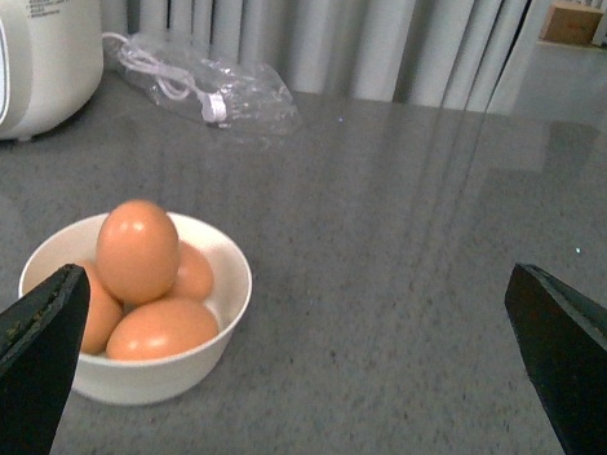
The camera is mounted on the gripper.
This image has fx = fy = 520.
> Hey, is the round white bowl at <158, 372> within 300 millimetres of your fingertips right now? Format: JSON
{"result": true}
